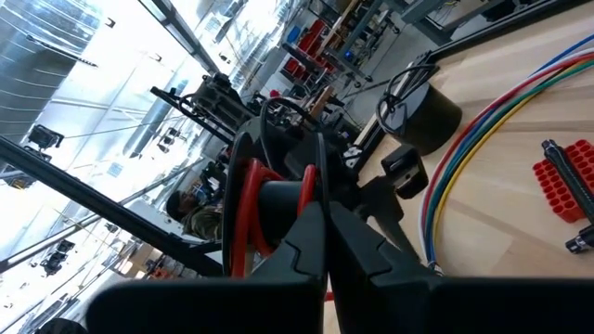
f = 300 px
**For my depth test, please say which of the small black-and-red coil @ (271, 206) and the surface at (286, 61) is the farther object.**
The surface at (286, 61) is further away.

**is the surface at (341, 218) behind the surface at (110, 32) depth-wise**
no

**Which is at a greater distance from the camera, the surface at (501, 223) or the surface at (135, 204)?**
The surface at (135, 204) lies farther out.

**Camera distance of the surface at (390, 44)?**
The camera is 5.12 meters from the surface at (390, 44).

